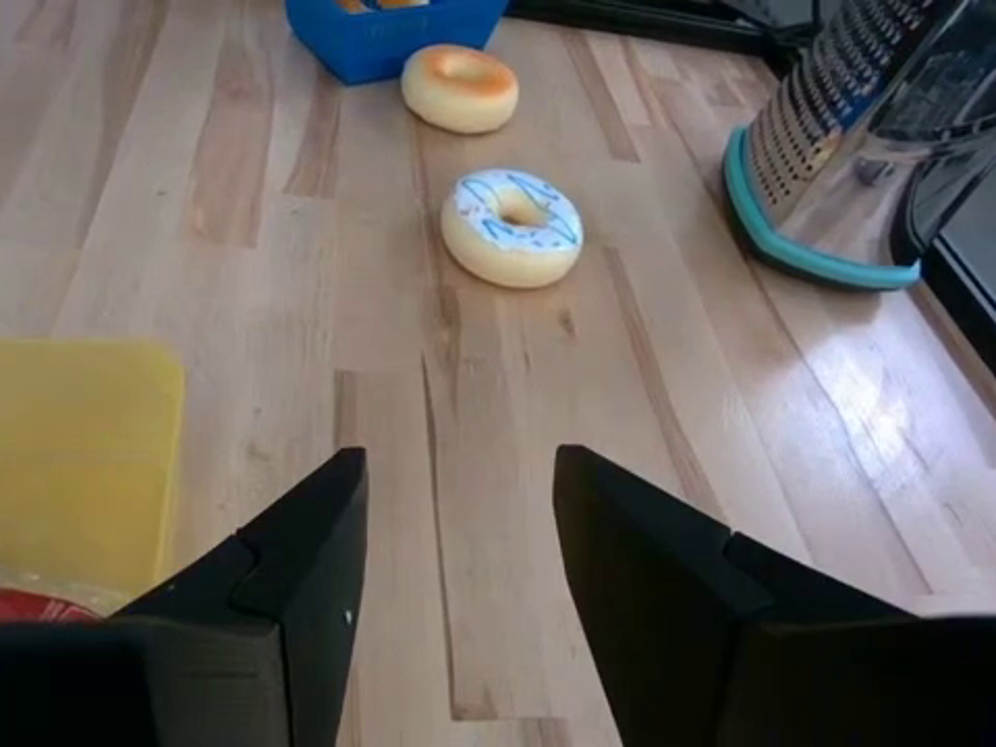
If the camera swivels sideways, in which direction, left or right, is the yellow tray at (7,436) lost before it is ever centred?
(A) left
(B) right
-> B
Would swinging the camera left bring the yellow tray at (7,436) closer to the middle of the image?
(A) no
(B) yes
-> B
